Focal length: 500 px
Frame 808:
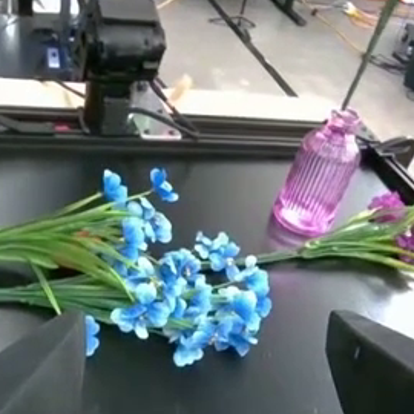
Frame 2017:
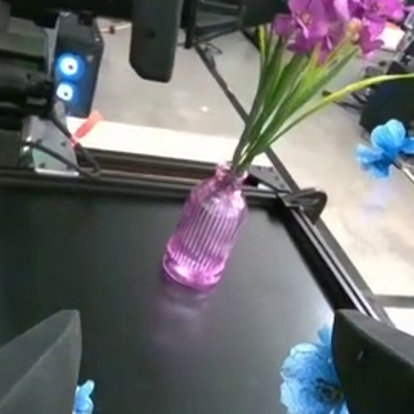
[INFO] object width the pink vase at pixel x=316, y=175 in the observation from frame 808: 0.057 m.
